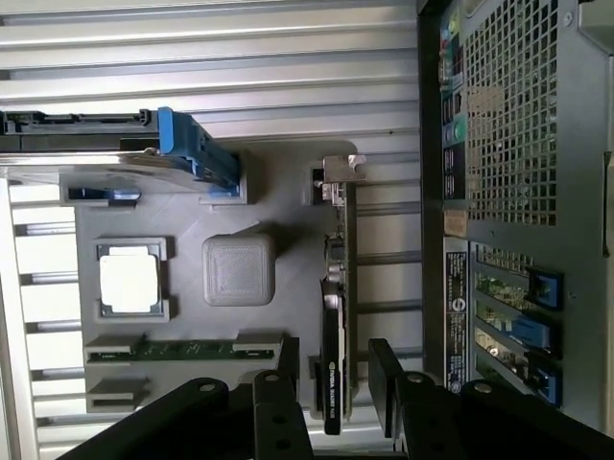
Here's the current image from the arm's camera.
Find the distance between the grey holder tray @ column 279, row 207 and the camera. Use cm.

Approx. 29.0 cm

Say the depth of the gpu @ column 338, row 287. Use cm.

Approx. 22.5 cm

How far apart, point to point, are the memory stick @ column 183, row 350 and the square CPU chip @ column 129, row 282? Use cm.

Approx. 6.5 cm

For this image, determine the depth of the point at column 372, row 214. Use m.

Approx. 0.298 m

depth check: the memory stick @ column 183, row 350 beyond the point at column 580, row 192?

Yes

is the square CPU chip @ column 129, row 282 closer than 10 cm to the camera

No

